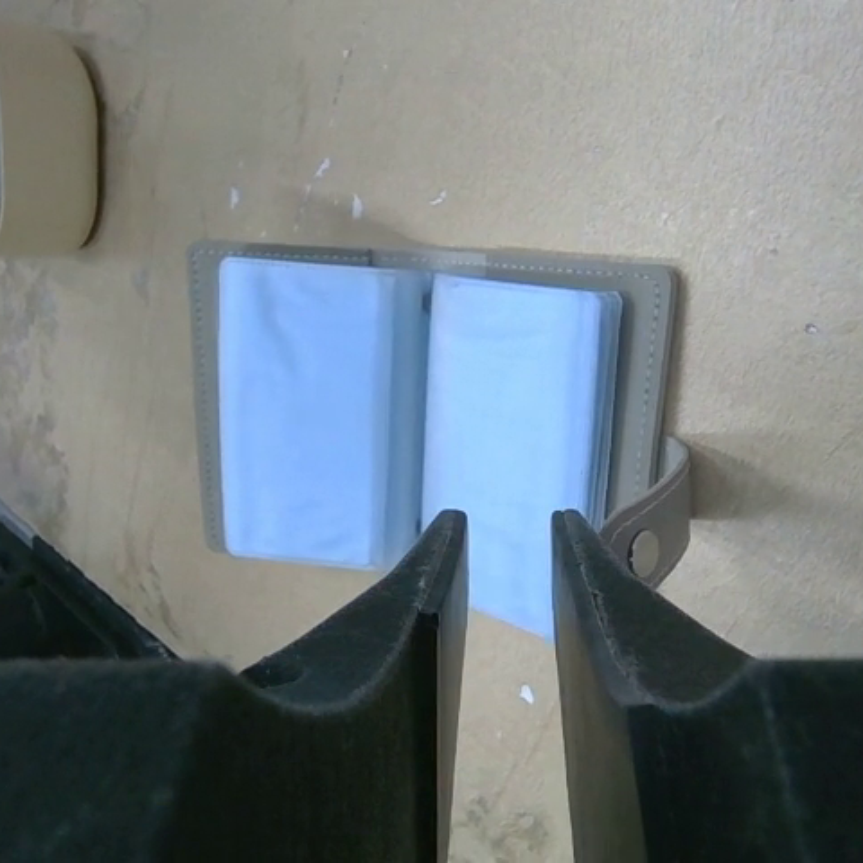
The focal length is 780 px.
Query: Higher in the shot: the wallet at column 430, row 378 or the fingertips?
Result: the wallet at column 430, row 378
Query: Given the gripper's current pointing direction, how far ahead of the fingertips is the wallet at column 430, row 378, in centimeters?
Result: roughly 7.5 centimeters
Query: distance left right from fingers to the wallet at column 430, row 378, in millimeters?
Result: 23 millimeters left
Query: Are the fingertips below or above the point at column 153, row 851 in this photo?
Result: above
